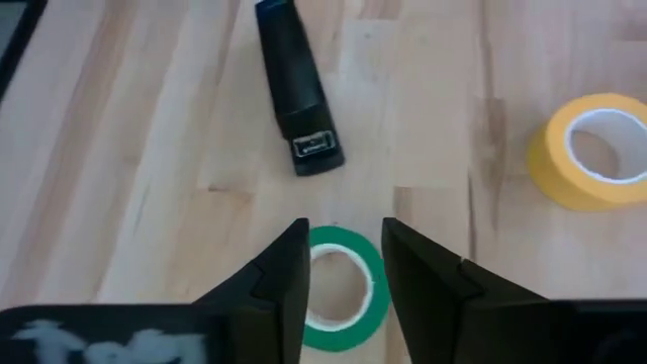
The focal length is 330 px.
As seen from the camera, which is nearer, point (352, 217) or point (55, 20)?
point (352, 217)

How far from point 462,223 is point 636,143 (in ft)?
0.337

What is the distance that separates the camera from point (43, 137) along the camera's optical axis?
250 millimetres

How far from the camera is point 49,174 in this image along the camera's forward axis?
0.239 m

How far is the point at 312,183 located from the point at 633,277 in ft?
0.591

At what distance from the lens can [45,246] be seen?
0.221m

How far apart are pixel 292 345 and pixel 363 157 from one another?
15.0 centimetres

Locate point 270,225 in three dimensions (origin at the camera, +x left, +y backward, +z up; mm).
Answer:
(32, -205, -28)

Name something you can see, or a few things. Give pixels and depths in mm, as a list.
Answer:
- stapler (295, 93): 169 mm
- green tape roll (339, 288): 188 mm

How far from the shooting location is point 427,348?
0.075 meters

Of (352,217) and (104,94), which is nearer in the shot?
(352,217)

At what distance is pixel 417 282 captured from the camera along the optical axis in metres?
0.079

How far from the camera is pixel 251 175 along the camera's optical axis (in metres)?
0.217

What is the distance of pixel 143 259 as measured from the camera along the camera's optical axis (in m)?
0.209

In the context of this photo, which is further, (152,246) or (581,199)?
(152,246)

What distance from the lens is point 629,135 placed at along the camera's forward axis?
17.9cm

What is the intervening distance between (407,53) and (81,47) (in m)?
0.269

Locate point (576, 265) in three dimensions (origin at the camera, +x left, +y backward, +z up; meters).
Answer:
(-0.137, -0.175, -0.046)
